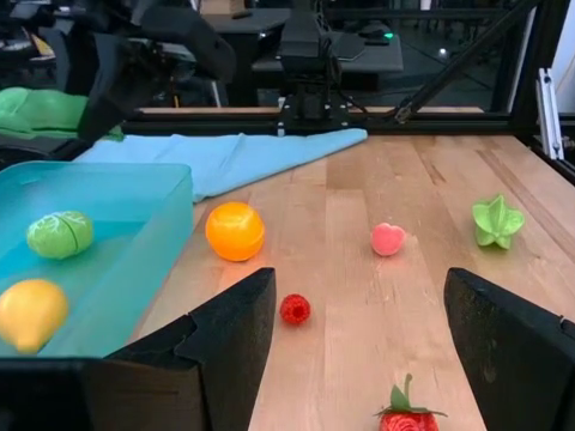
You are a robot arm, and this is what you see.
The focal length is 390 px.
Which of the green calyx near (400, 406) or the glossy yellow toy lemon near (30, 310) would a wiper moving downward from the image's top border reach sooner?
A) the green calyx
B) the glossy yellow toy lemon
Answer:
B) the glossy yellow toy lemon
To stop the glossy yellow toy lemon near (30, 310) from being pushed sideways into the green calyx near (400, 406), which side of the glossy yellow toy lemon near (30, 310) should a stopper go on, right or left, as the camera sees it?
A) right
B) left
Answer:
A) right
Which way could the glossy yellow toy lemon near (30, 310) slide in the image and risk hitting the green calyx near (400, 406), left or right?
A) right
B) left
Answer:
A) right
